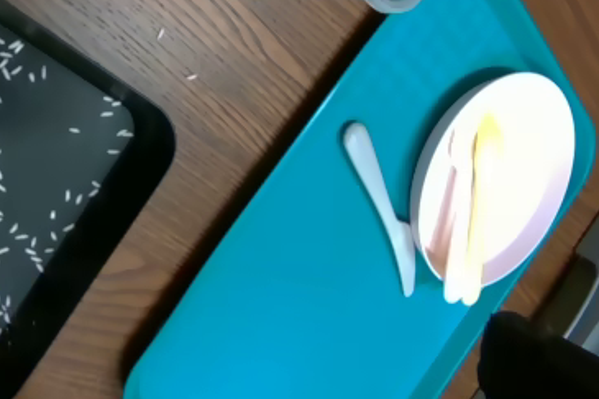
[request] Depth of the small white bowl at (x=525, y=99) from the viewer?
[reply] About 43.3cm from the camera.
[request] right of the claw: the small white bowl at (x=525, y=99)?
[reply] yes
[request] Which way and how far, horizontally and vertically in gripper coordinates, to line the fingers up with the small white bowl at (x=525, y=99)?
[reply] Move 24.1cm to the right and 8.8cm down.
